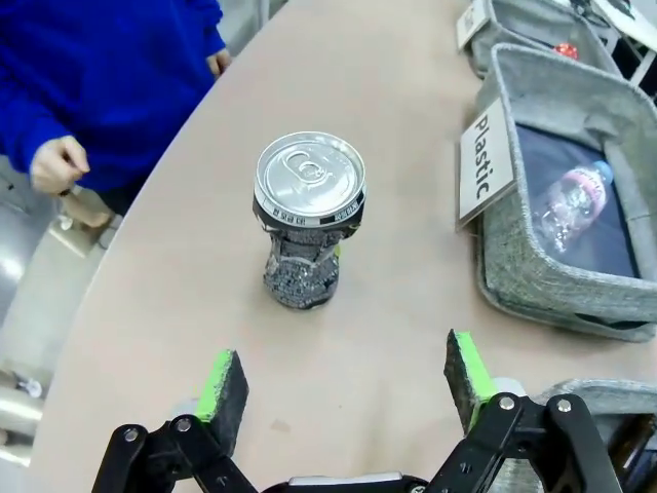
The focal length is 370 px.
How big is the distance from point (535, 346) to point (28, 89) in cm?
68.5

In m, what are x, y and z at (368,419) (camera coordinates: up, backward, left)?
(-0.115, -0.239, -0.027)

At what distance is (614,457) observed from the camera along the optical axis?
21.4 centimetres

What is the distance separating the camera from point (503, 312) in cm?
28.5

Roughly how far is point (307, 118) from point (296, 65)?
0.355 feet

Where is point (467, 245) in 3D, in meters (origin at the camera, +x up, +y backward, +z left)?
(0.005, -0.314, -0.122)

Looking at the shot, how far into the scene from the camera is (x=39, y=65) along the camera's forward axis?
1.159 ft

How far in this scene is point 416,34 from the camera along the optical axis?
19.66 inches

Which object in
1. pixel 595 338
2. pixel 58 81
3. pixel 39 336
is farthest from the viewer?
pixel 39 336

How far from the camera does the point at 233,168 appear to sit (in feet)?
1.11

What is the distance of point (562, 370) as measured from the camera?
0.857 feet

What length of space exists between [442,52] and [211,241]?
0.43 metres

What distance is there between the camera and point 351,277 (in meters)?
0.29

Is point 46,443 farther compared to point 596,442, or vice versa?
point 46,443

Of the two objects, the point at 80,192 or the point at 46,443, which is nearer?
the point at 46,443

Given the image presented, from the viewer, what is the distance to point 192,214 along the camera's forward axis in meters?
0.31

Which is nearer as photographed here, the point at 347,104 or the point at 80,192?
the point at 347,104

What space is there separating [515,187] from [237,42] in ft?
6.53

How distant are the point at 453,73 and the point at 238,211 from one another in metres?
0.35

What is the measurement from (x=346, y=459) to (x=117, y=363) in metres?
0.18

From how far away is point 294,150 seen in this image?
0.599 feet

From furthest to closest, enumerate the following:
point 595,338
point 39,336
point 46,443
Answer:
point 39,336, point 595,338, point 46,443

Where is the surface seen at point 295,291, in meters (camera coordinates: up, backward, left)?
(-0.026, -0.249, 0.023)
